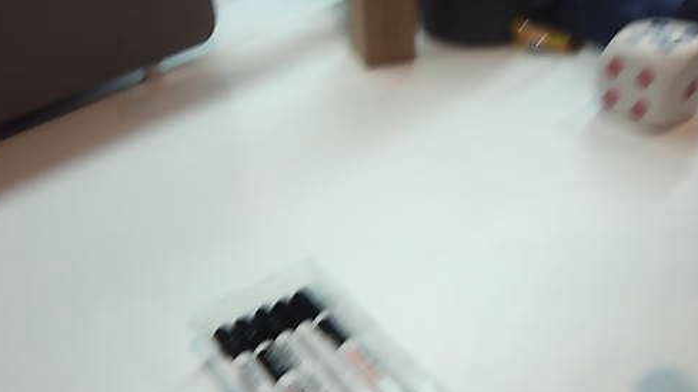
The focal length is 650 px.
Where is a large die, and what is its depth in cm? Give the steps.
Pixel: (654, 71)
Edge pixels: (646, 125), (662, 19)
Size in the image = √((662 - 646)² + (125 - 19)²) = 107 px
Real size ≈ 10.7 cm
Distance from the camera = focal length · real size / size in the image = 650 · 10.7 / 107 = 65.0 cm
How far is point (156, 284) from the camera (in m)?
0.514
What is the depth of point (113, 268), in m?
0.532
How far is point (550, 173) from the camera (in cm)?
59.9
